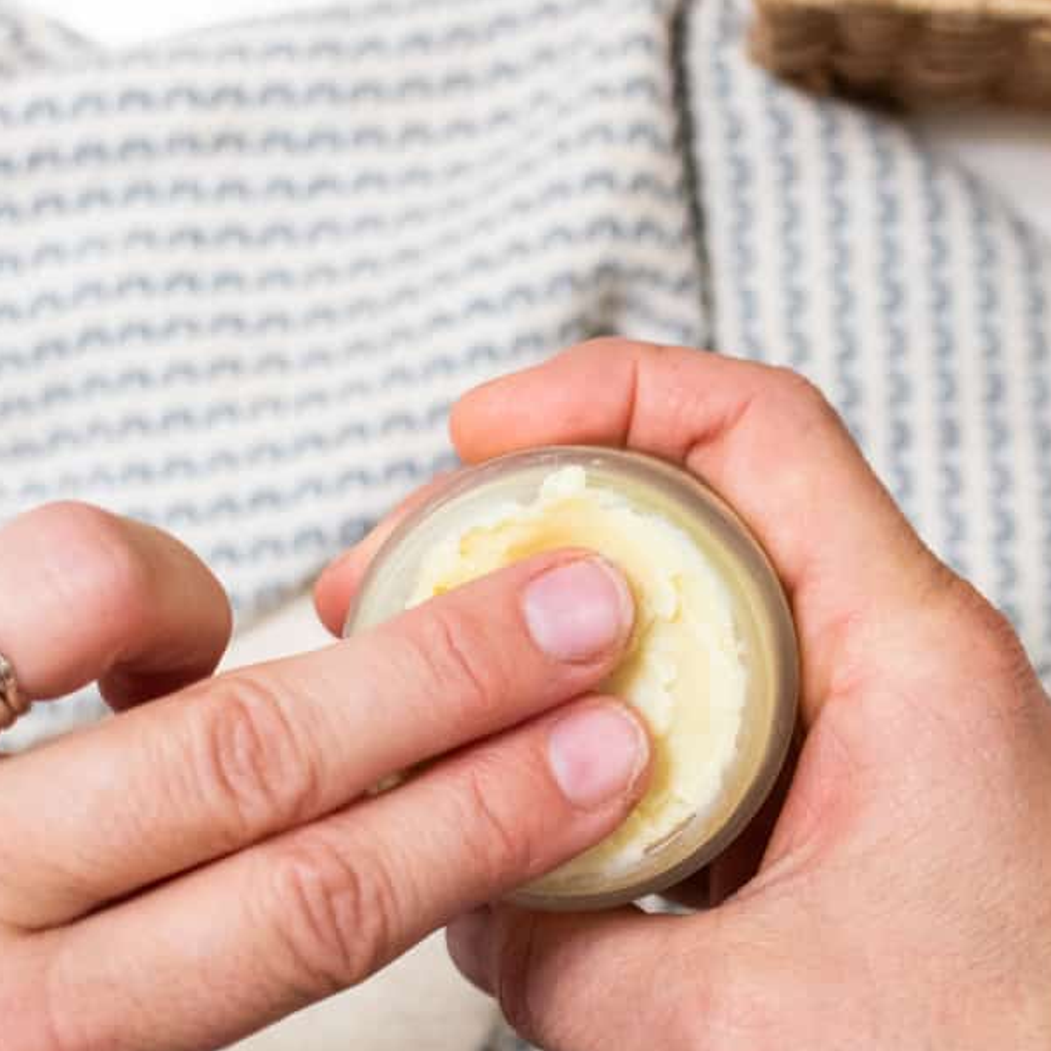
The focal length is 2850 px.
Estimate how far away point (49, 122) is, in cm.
46.8
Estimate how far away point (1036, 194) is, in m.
0.497
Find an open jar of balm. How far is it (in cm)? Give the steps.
Position in the image: (670, 648)
Edges: (513, 457), (747, 823)
Size in pixels = √((747 − 513)² + (823 − 457)²) = 434 px
Actual size ≈ 5.2 cm
Depth = focal length × actual size ÷ size in pixels = 2850 × 5.2 ÷ 434 = 34.1 cm
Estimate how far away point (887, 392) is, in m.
0.468
